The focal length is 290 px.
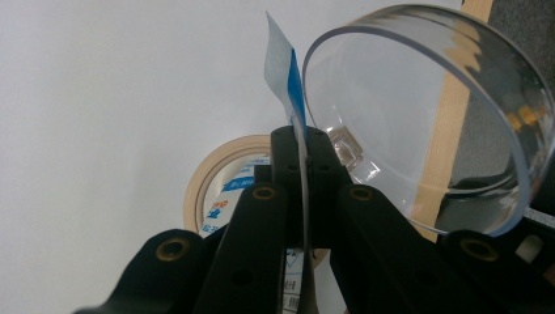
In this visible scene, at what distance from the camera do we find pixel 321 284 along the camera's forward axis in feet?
0.774

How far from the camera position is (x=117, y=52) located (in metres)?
0.235

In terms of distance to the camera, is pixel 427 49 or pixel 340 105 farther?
pixel 340 105

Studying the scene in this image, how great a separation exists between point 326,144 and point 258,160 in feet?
0.166

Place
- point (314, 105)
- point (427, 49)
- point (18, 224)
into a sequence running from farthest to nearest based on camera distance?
1. point (18, 224)
2. point (314, 105)
3. point (427, 49)

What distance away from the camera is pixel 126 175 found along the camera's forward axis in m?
0.233

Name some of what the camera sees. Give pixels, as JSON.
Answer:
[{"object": "clear cup", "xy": [419, 123]}]

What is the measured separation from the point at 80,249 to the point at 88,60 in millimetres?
155

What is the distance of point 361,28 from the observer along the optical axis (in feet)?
0.230

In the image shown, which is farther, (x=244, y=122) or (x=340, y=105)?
(x=244, y=122)

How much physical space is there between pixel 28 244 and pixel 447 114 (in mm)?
366

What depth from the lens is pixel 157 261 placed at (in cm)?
5.8

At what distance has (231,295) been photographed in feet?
0.158

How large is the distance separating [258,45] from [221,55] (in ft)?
0.106

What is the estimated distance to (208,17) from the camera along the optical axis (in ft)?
0.783

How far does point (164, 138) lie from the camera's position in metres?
0.235

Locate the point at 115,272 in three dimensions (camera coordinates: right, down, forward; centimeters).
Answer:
(-13.2, 9.4, 23.0)

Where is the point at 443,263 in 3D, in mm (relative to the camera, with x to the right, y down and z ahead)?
(32, 21, 54)
